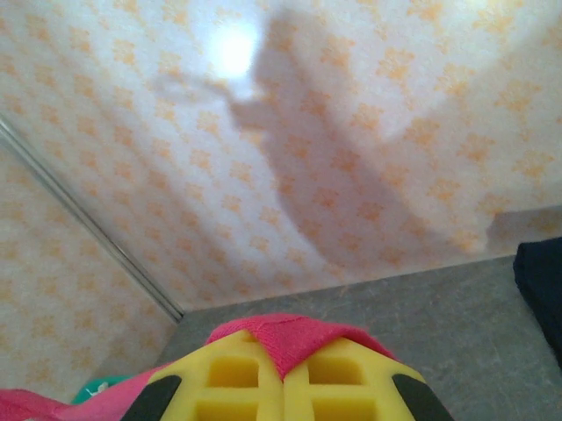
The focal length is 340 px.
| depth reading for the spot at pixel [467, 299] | 0.608 m |
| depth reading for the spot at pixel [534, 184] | 0.578 m |
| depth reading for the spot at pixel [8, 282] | 0.762 m |
